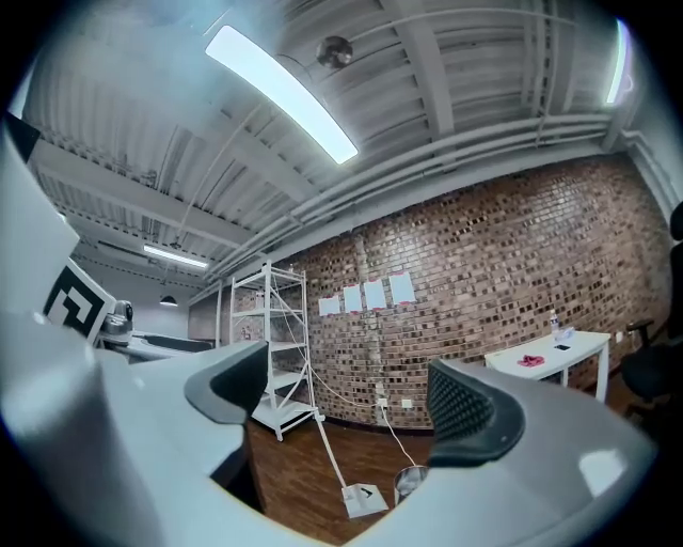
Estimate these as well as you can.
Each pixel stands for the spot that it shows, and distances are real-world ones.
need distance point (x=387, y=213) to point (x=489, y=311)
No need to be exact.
Best guess: 1.5 m.
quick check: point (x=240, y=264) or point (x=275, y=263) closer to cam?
Looks like point (x=275, y=263).
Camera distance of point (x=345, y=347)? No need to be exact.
I'd say 1.7 m.
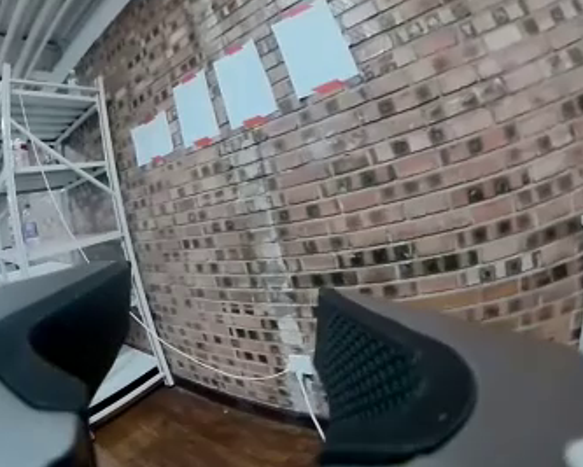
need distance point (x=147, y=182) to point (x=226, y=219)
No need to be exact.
Best guess: 0.5 m.
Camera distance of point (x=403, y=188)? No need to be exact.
I'd say 0.8 m.
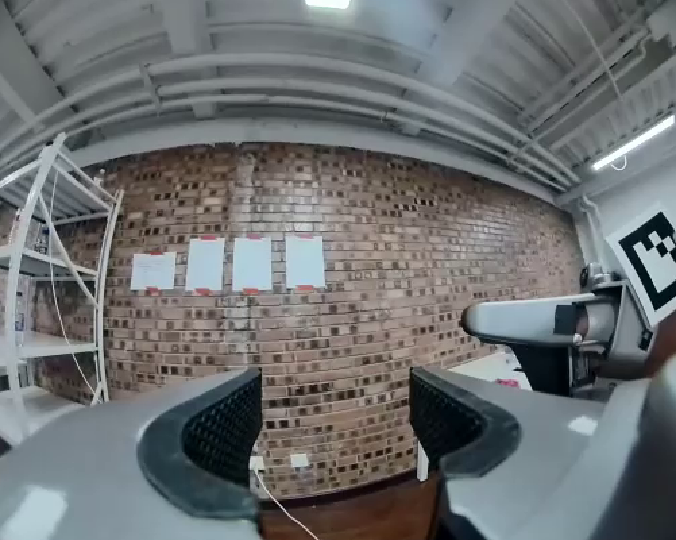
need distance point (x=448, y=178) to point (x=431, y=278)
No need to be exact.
Best guess: 1.0 m.
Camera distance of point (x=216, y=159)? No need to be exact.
I'd say 1.2 m.
